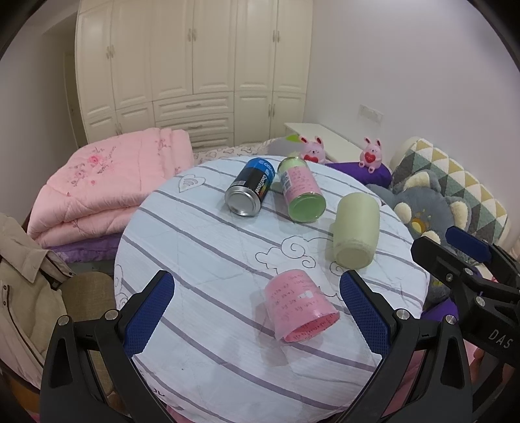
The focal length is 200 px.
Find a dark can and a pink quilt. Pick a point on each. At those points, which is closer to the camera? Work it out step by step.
Dark can: at (244, 197), depth ≈ 31.8 cm
Pink quilt: at (91, 198), depth ≈ 61.0 cm
Depths: 31.8 < 61.0
Closer: dark can
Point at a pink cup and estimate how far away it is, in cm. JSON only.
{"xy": [300, 312], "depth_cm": 16.5}
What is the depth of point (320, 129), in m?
1.617
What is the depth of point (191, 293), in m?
0.230
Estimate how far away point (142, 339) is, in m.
0.065
